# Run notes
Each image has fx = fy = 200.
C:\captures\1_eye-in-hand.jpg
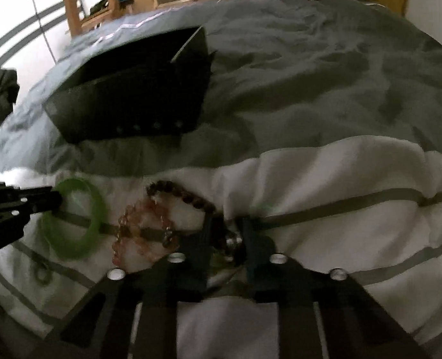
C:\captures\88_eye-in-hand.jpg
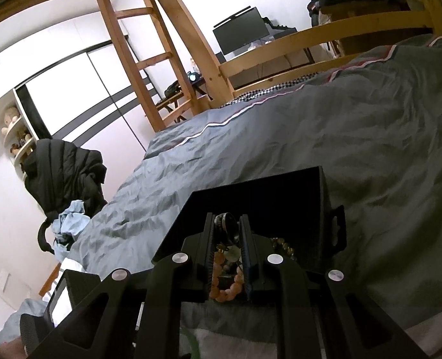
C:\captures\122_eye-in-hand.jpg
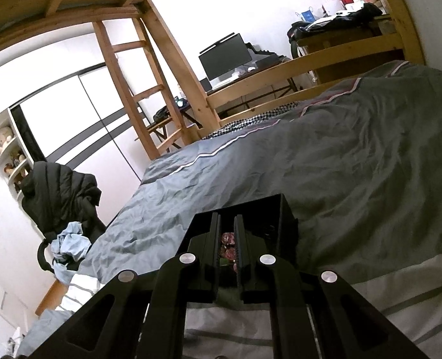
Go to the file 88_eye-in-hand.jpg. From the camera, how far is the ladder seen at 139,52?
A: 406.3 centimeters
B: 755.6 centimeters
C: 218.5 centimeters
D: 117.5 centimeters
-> C
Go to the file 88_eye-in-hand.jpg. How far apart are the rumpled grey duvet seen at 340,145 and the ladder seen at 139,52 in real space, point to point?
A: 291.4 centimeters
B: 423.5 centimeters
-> A
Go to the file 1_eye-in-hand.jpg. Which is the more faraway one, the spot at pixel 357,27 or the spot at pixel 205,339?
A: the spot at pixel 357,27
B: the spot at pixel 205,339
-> A
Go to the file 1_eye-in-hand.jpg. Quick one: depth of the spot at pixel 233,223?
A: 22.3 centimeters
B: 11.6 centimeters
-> B
